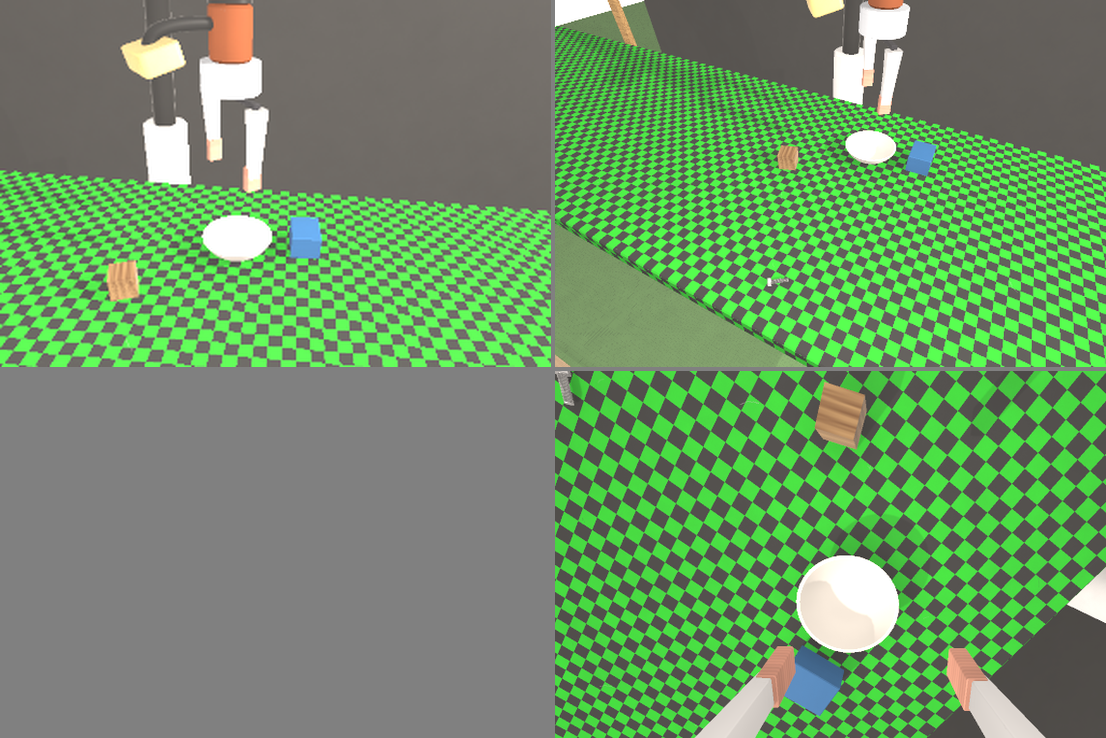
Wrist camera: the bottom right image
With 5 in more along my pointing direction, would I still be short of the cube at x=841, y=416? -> no
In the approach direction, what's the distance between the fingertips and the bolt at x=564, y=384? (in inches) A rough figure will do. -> about 4 in
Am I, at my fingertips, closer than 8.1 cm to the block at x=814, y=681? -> no
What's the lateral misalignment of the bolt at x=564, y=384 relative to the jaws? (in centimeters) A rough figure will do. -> 24 cm to the left
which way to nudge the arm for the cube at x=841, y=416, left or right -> left
